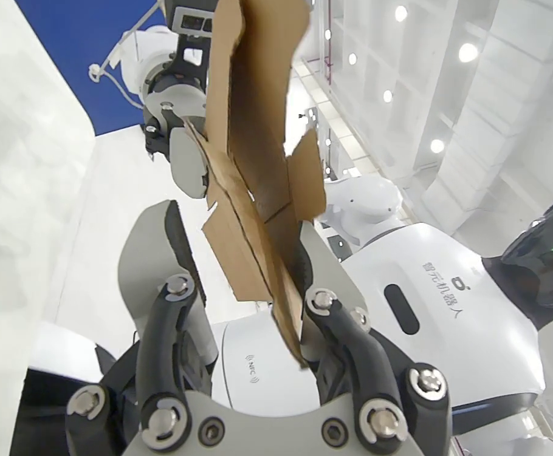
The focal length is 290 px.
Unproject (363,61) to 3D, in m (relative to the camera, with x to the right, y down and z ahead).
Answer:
(1.593, -3.052, 5.255)

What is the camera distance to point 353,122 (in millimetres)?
6229

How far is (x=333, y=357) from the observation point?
0.255 feet

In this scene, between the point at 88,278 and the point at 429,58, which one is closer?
the point at 88,278

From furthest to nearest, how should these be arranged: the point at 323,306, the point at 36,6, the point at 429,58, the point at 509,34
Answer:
the point at 429,58 > the point at 509,34 > the point at 36,6 > the point at 323,306

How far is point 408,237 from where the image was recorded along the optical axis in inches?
17.35

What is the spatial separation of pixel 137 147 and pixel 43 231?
2.53m

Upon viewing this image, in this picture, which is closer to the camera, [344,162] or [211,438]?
[211,438]

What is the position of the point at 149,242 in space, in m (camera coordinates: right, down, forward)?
(-0.043, 0.005, 0.097)

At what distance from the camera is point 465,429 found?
1.149 feet

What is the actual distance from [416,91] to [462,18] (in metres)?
1.14

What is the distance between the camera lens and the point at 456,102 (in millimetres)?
3896

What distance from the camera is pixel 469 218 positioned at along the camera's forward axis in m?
4.09

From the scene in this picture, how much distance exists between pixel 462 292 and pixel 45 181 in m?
0.58

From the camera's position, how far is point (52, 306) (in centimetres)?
119.0

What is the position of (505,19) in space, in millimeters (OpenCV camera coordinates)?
(2270, -2076, 2715)

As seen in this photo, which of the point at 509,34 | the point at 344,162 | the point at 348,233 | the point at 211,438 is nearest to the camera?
the point at 211,438

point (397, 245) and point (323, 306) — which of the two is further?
point (397, 245)

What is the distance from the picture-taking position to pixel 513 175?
323.3 centimetres

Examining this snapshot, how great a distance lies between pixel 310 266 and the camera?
10.3cm

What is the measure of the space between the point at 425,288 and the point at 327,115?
21.788 ft

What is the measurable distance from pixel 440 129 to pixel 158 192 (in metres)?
3.98

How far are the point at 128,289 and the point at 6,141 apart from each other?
0.41 metres
